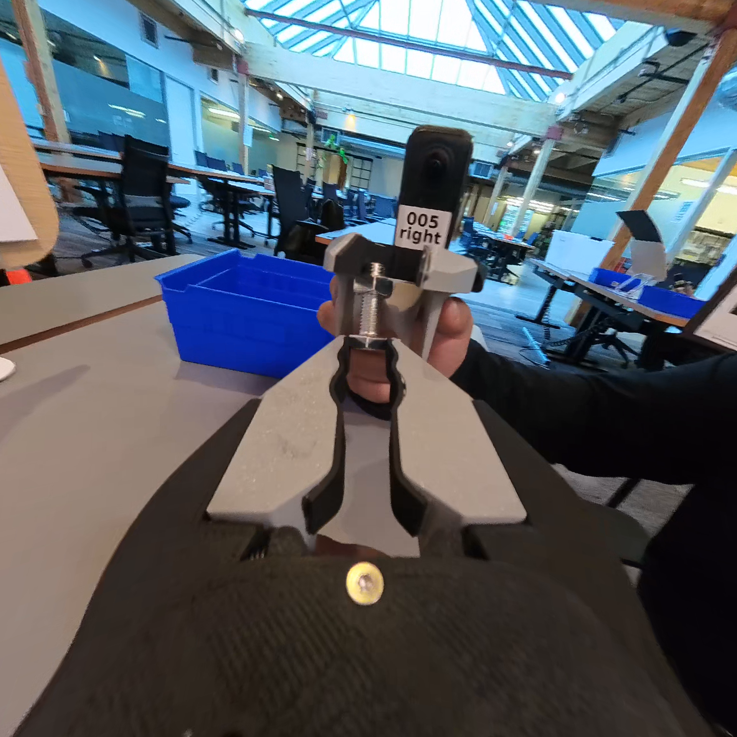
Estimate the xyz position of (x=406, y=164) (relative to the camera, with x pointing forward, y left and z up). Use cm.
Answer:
(21.3, -2.6, 14.1)

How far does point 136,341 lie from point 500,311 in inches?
168.83

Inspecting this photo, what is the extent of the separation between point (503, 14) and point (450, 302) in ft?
22.84

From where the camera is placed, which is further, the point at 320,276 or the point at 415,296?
the point at 320,276

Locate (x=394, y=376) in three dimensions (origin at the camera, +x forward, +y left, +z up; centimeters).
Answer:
(10.7, -0.9, -0.3)

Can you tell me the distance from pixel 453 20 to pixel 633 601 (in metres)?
7.46

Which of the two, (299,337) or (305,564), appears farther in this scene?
(299,337)

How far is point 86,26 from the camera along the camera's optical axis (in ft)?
14.52

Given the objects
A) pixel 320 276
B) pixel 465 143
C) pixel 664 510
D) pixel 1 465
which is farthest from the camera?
pixel 664 510

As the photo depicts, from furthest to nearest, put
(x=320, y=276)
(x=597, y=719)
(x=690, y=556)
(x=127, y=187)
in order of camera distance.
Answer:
(x=127, y=187) → (x=320, y=276) → (x=690, y=556) → (x=597, y=719)

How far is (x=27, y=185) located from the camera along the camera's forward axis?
0.27 meters

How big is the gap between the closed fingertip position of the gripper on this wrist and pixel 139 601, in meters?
0.12

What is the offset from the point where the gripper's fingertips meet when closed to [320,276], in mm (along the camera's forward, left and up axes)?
(362, 79, 138)

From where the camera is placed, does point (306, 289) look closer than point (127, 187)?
Yes

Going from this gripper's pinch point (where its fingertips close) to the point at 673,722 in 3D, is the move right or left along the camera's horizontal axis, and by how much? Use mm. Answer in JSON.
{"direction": "right", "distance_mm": 40}

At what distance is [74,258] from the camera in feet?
8.71

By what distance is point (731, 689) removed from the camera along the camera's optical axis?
21.3 cm

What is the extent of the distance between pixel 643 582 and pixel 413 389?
400mm

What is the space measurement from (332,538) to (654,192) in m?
4.67

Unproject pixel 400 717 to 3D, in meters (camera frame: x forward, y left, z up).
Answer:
(0.038, -0.004, -0.043)

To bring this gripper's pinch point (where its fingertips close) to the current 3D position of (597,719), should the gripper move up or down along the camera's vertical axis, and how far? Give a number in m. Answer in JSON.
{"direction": "down", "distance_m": 0.057}

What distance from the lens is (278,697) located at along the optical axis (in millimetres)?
39

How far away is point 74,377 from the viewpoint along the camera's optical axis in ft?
1.03

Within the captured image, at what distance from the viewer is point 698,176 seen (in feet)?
13.64

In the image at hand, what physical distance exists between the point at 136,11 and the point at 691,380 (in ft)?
27.03

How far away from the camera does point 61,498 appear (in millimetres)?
212

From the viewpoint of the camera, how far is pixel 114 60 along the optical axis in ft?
16.02
